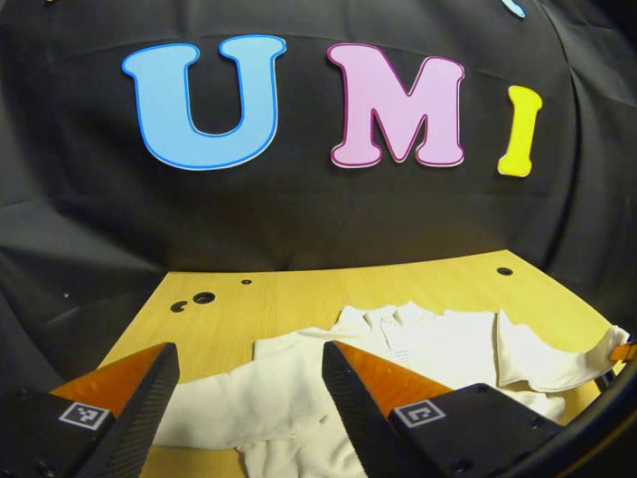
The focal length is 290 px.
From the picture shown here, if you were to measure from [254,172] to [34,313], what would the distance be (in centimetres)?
72.6

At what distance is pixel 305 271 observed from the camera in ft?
2.604

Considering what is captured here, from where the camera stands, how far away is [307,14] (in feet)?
1.424

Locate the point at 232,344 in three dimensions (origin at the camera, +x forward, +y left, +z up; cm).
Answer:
(50.5, 15.3, -23.4)

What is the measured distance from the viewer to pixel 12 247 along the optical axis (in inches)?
16.12

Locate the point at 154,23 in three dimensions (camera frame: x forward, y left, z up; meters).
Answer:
(0.362, 0.303, 0.511)

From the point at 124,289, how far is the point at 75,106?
0.577 meters

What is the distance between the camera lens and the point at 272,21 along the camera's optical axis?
0.427 metres

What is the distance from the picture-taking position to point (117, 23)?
13.08 inches

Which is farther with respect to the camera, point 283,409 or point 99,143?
point 99,143

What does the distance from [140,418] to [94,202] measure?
697mm

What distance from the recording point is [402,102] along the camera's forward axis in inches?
22.29

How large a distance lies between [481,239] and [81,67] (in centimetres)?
120.9

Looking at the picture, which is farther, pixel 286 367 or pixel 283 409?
pixel 286 367

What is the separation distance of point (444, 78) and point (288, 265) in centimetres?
67.7

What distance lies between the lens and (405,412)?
8.0 cm

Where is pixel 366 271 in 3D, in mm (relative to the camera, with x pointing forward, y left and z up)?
(812, -138, -104)

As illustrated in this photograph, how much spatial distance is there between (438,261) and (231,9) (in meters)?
0.930

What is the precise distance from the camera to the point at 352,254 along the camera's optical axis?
769mm

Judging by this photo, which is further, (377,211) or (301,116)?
(377,211)

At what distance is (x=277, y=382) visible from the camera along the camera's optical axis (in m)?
0.408
